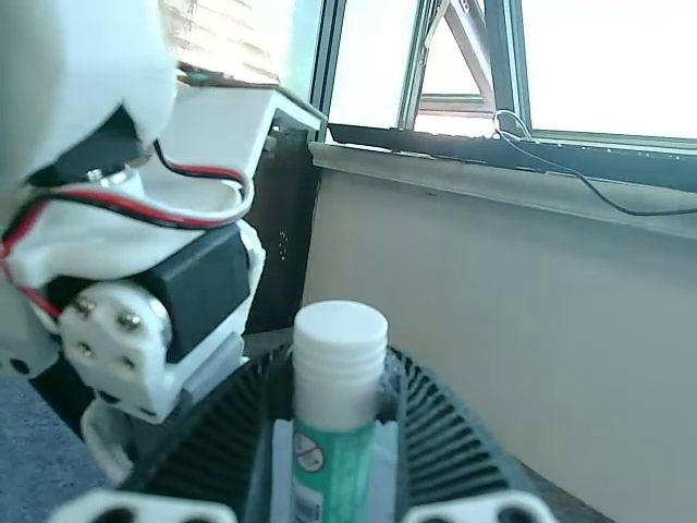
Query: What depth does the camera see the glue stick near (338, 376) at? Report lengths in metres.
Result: I'd say 0.109 metres.
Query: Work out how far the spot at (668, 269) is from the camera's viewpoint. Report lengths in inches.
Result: Somewhere near 15.2 inches.
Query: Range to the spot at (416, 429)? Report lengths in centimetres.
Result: It's 9.5 centimetres away.
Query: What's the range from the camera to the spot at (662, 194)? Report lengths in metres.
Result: Somewhere near 0.360 metres.
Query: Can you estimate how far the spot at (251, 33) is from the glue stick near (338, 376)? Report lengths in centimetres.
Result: 65.1 centimetres or so.
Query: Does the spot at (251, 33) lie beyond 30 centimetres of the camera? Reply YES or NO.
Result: YES
